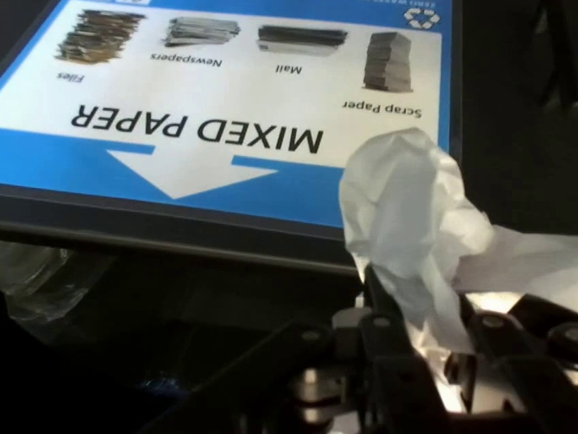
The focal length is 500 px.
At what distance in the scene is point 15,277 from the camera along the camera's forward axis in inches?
15.00

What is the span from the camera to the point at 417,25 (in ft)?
1.11

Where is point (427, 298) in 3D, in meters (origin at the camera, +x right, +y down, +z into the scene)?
(0.037, 0.022, 0.131)

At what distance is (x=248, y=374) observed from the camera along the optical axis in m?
0.10

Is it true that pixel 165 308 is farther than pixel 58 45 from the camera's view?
Yes

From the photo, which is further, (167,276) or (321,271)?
(167,276)

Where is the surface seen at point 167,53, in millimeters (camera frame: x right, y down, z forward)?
(-78, -106, 332)

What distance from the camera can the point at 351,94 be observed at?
0.987 ft

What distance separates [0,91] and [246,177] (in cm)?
17.0

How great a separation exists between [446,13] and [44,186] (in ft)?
0.91

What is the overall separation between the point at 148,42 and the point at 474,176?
227 mm

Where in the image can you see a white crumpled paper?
(411, 208)

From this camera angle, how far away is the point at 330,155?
273mm

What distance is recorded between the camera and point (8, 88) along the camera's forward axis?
0.32 metres

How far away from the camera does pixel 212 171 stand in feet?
0.89

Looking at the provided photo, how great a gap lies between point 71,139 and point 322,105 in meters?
0.14

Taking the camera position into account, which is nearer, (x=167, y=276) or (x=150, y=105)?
(x=150, y=105)

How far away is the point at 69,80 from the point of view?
0.32 m
